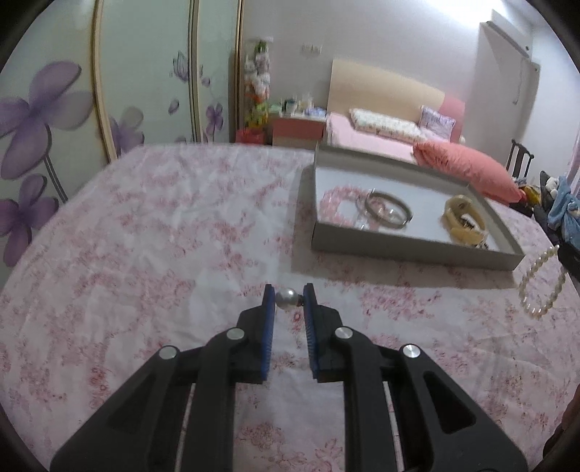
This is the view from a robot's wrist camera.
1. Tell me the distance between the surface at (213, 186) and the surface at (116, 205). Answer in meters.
0.147 m.
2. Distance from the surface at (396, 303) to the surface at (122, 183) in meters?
0.408 m.
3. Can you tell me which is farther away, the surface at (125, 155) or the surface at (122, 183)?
The surface at (125, 155).
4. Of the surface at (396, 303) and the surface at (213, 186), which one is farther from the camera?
The surface at (213, 186).
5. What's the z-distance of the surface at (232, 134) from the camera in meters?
1.986 m.
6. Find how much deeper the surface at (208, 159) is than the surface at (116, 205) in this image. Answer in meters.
0.105 m.
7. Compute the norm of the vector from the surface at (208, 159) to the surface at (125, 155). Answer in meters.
0.231 m.
